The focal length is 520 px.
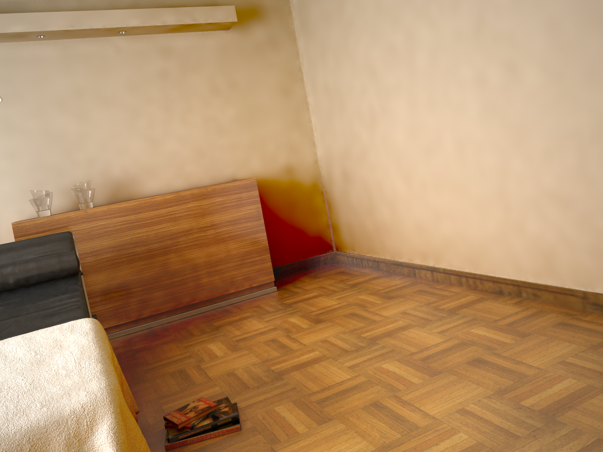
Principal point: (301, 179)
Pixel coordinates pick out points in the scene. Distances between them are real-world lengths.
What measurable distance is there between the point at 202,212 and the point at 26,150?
134 centimetres

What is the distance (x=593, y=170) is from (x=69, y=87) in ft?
11.4

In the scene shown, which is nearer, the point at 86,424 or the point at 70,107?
the point at 86,424

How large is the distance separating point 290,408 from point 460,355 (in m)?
0.78

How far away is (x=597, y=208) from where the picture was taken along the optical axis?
2372 millimetres

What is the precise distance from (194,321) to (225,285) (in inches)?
14.5

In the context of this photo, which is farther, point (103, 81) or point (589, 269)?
point (103, 81)

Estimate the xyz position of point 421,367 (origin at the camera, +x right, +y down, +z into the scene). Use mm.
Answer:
(509, 801, 2211)

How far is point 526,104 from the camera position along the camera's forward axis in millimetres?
2616

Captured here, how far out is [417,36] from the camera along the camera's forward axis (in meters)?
3.25

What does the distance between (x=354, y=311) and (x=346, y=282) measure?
73 cm

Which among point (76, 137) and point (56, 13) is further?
point (76, 137)

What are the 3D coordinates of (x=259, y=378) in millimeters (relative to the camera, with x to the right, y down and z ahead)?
(-192, 922, 2402)

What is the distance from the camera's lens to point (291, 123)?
4.63 metres

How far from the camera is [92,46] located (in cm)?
396

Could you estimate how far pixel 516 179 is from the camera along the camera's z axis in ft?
9.04

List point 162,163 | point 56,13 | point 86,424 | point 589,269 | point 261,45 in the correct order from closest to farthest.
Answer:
point 86,424, point 589,269, point 56,13, point 162,163, point 261,45

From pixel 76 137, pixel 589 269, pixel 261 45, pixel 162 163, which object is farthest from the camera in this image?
pixel 261 45

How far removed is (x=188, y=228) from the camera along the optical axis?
3761 millimetres

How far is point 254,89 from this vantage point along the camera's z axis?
4498 millimetres

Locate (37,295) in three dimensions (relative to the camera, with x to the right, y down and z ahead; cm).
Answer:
(-135, 60, 266)

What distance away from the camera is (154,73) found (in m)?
4.15

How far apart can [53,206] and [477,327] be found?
2993mm
